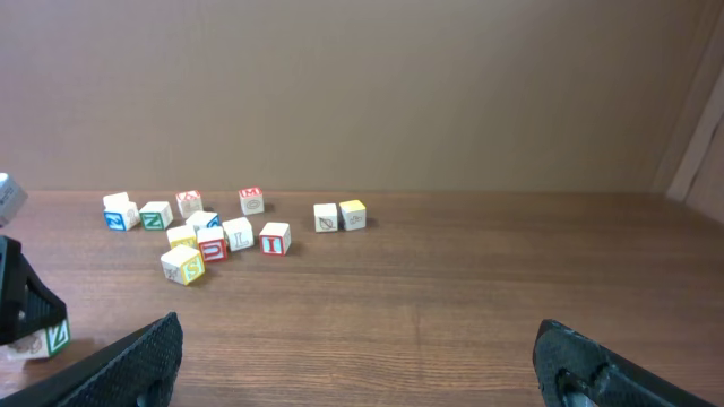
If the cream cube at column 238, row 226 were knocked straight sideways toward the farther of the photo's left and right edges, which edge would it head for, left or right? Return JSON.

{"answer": "right"}

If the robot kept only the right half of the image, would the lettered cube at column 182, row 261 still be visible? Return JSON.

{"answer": "no"}

